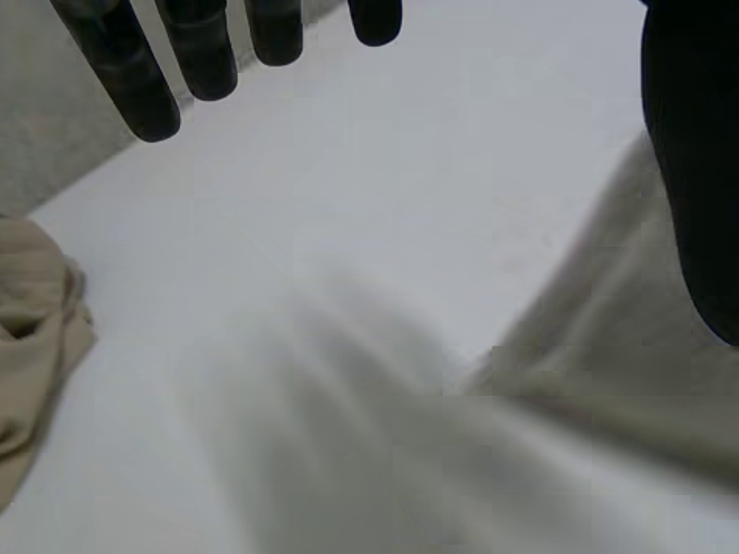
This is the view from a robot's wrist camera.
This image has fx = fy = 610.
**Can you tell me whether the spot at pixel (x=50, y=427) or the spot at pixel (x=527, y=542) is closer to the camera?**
In this photo, of the spot at pixel (x=50, y=427) and the spot at pixel (x=527, y=542), the one closer to the camera is the spot at pixel (x=527, y=542).

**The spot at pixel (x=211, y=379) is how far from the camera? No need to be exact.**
From the look of it, the spot at pixel (x=211, y=379) is 0.30 m from the camera.

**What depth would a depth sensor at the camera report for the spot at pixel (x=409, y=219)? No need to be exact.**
The range from the camera to the spot at pixel (x=409, y=219) is 0.33 m.

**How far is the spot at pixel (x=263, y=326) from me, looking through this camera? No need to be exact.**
The camera depth at the spot at pixel (x=263, y=326) is 0.32 m.

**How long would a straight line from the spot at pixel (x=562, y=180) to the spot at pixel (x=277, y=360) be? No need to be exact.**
The direct distance between the spot at pixel (x=562, y=180) and the spot at pixel (x=277, y=360) works out to 0.17 m.

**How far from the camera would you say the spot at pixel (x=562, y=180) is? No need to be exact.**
The image puts the spot at pixel (x=562, y=180) at a depth of 0.30 m.

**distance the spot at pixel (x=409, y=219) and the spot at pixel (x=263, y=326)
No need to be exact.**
Measured in 3D, the distance from the spot at pixel (x=409, y=219) to the spot at pixel (x=263, y=326) is 0.10 m.

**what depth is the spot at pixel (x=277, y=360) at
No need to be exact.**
Looking through the camera, the spot at pixel (x=277, y=360) is about 0.29 m away.

